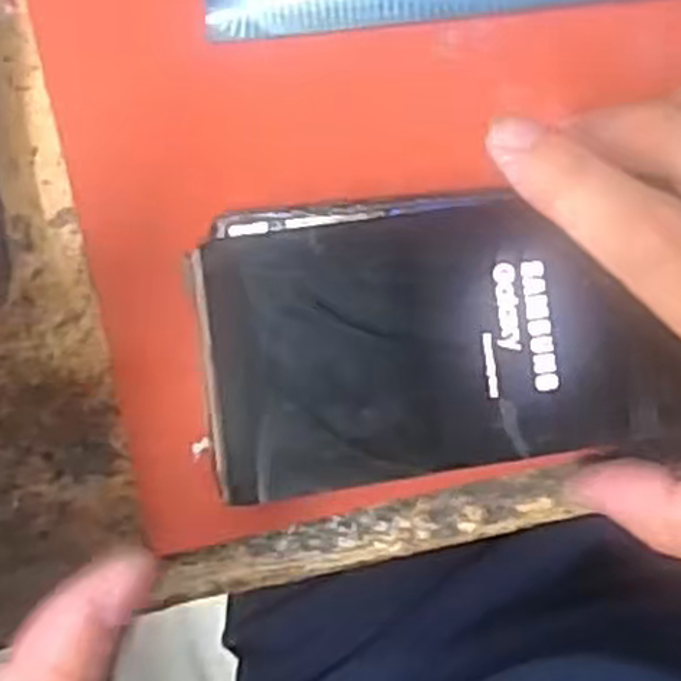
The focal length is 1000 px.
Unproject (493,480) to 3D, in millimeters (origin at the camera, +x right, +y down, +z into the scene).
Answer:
(46, 40, 300)

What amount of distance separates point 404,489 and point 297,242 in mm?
85

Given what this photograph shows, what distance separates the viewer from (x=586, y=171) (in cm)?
21.2

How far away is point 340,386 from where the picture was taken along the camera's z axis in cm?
27.1

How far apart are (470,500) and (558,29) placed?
0.14 meters

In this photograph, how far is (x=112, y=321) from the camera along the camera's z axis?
31.3 centimetres

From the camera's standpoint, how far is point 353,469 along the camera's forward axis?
0.27m

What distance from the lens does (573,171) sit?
21.3 centimetres

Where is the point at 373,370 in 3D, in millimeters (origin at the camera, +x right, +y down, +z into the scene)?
(9, 7, 270)

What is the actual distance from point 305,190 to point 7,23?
106mm

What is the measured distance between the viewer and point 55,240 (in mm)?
318

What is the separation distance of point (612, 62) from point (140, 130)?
0.456 ft

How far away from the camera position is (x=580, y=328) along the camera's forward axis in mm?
266

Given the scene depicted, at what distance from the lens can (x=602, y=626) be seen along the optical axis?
405mm

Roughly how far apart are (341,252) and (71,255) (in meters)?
0.10

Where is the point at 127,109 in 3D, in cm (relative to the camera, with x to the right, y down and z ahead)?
(-6.2, -6.8, 29.8)

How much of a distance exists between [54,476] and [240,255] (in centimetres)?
10.5

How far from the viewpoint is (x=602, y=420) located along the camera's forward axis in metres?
0.27
